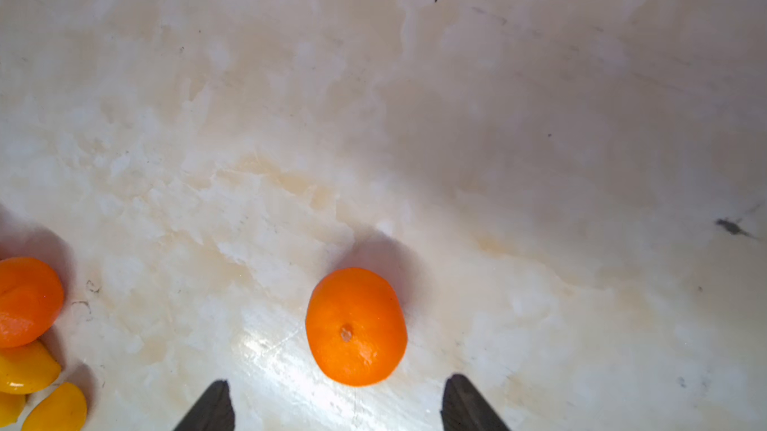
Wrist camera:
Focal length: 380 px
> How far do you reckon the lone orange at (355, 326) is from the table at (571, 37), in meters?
0.140 meters
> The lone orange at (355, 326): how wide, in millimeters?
40 millimeters
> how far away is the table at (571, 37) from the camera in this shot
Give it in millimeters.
155 millimeters
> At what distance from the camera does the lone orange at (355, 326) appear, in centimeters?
14.7 centimeters
